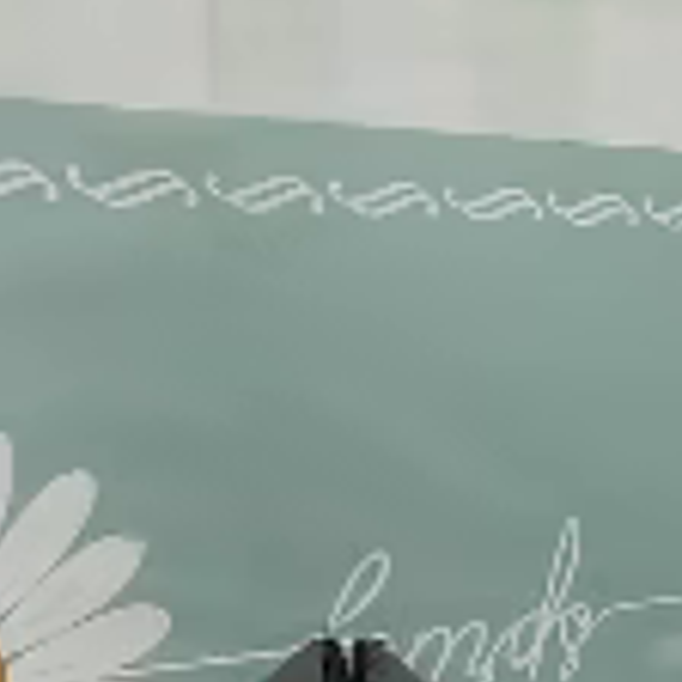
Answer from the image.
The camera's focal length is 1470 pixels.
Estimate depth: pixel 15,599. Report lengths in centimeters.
Approximately 33.2 cm.
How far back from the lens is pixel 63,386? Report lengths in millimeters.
The depth is 342 mm.
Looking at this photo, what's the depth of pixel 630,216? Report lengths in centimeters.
About 43.5 cm.
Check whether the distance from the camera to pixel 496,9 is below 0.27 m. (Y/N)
N.
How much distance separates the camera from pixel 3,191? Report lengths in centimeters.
Estimated at 33.9 cm.
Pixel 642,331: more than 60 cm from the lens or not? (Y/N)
N.
